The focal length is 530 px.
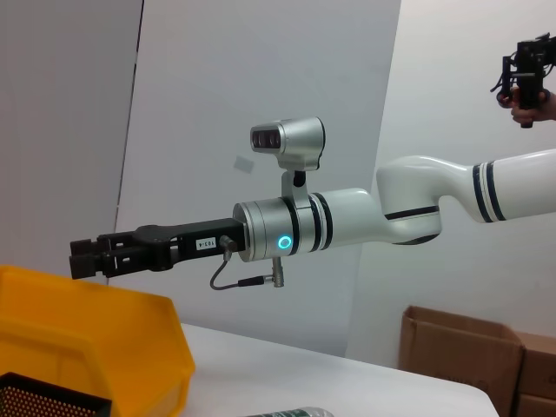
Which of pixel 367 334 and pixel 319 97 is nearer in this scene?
pixel 319 97

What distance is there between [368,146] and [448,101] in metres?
1.590

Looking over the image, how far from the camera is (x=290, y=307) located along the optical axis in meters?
0.834

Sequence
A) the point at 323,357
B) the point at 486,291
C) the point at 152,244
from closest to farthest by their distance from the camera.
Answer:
the point at 152,244 < the point at 323,357 < the point at 486,291

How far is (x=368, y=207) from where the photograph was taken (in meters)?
0.562

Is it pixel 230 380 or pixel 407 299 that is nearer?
pixel 230 380

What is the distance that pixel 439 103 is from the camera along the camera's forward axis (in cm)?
224.4

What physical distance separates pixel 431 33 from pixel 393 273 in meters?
1.125

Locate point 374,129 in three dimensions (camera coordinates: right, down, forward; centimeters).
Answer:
(15.5, -12.5, 80.3)

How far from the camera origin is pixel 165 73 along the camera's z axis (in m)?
0.850

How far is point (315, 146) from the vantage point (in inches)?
19.85

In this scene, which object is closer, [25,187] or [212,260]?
[25,187]

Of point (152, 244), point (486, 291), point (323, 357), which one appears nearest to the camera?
point (152, 244)

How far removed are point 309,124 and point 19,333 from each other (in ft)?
0.985

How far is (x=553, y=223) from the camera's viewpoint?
2.512 metres

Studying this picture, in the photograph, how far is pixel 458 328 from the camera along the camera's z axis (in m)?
2.621

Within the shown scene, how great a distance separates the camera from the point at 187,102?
0.846 m

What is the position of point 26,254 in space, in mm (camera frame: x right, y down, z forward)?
(-300, 53, 653)

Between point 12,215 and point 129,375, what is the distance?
0.831 feet

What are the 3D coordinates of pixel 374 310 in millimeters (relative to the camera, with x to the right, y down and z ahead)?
(512, 498, 2649)

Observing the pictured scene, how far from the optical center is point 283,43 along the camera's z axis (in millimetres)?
818

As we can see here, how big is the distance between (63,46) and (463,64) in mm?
1909

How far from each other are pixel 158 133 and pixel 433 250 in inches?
79.33
